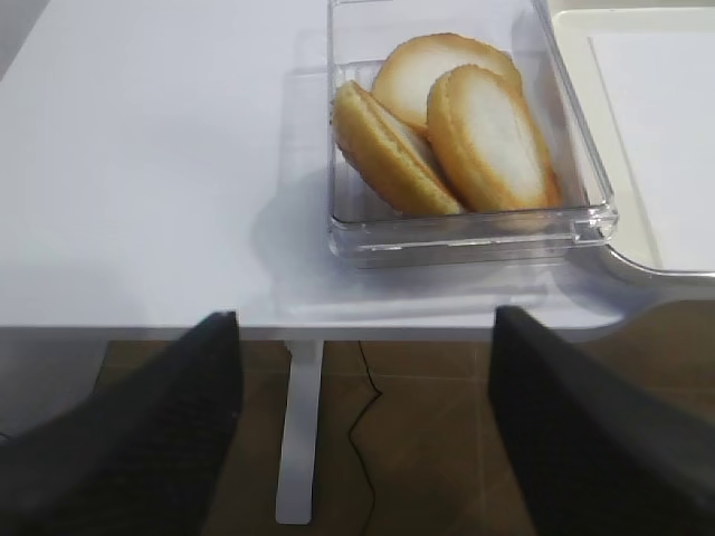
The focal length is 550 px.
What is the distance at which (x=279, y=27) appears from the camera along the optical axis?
441mm

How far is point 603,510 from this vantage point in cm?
7.0

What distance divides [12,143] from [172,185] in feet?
0.425

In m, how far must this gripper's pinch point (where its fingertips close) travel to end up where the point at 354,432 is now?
1.091

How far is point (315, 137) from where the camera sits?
1.203 ft

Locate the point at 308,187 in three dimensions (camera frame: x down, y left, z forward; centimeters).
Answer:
(-3.5, 3.1, 34.3)

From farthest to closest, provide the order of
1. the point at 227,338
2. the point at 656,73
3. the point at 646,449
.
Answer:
the point at 656,73 → the point at 227,338 → the point at 646,449

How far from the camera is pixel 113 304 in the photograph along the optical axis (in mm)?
304

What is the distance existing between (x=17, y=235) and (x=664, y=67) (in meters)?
0.433

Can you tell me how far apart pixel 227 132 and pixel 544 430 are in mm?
327

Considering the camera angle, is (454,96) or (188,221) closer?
(454,96)

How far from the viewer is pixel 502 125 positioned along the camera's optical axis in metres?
0.287

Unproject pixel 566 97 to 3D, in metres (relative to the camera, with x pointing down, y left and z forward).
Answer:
(-0.088, -0.126, 0.333)

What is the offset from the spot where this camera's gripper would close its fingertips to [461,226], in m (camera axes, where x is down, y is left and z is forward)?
(-0.036, -0.048, 0.136)

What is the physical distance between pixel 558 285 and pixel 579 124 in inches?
3.67

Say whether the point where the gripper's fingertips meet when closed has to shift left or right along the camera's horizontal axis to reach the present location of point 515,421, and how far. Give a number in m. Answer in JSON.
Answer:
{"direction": "right", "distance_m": 0.029}

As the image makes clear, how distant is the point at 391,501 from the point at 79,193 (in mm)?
925

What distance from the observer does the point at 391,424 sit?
1150mm

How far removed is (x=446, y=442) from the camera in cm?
112.0

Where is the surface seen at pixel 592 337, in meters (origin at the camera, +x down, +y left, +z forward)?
(0.049, -0.120, 0.283)

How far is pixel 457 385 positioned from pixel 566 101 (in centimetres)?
94.4

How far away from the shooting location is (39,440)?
0.070 m

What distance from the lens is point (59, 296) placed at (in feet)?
1.016

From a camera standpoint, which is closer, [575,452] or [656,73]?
[575,452]

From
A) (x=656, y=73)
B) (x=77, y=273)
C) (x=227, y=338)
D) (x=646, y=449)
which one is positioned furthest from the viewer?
(x=656, y=73)

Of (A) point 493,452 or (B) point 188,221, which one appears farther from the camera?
(A) point 493,452

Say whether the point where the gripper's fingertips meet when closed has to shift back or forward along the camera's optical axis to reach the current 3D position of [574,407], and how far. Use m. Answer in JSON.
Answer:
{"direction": "back", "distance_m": 0.042}
